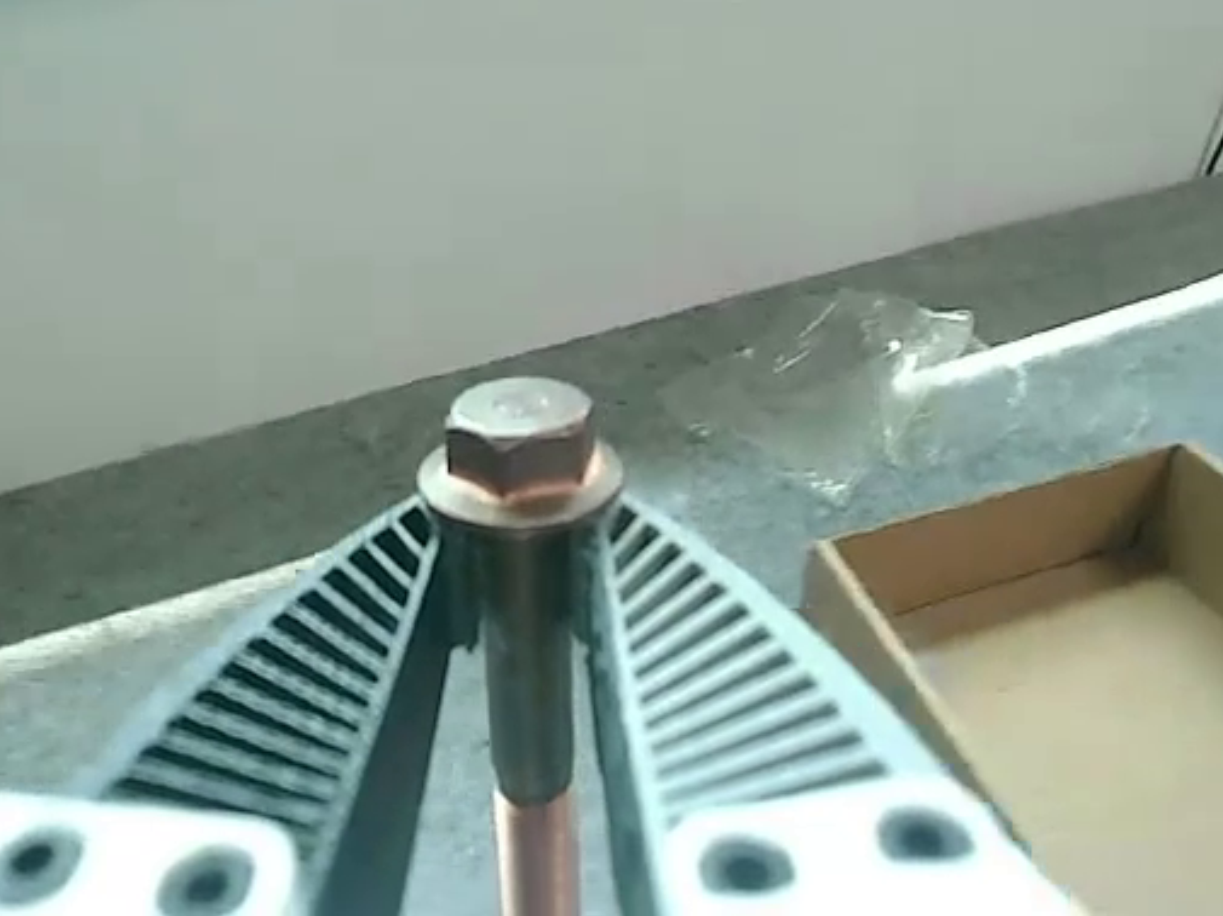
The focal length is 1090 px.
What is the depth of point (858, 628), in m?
0.33
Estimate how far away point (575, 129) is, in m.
0.50
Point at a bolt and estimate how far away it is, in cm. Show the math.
Location: (519, 432)
Endpoints: (444, 441), (594, 441)
Size in the image = 594 - 444 = 150 px
True size ≈ 1.7 cm
Depth = focal length * true size / size in the image = 1090 * 1.7 / 150 = 12.4 cm
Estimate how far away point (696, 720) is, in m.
0.09
